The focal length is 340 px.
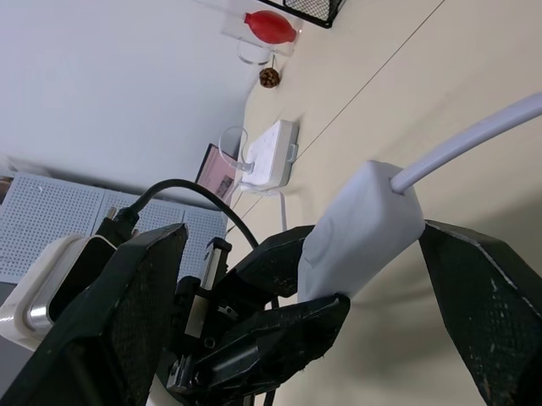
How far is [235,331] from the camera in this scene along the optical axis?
0.412ft

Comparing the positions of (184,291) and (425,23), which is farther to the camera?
(425,23)

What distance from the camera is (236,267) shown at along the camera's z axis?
0.154 meters

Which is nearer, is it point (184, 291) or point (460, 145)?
point (460, 145)

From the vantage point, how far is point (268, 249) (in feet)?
0.447

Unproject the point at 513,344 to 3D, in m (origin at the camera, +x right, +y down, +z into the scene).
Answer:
(0.046, 0.026, 0.061)

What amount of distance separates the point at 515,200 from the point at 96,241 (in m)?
0.183

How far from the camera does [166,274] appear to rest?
0.085 metres

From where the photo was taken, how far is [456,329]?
7.9 centimetres

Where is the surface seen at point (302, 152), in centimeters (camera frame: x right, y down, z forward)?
(4.4, -6.1, 41.0)

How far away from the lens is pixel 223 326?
156 mm

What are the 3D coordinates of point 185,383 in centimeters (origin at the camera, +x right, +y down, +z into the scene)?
(-3.3, 7.4, 13.4)

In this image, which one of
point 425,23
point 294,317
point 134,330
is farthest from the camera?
point 425,23

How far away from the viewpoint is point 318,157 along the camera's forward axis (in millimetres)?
363

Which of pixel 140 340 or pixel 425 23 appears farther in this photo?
pixel 425 23

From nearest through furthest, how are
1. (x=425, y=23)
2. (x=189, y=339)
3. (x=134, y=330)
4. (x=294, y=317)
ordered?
(x=134, y=330)
(x=294, y=317)
(x=189, y=339)
(x=425, y=23)

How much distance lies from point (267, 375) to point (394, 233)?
68 mm

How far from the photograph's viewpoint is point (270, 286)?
15.4cm

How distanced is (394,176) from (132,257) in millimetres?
67

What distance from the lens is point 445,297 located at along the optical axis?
0.083 metres

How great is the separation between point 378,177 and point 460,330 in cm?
4.1

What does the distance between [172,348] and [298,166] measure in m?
0.301
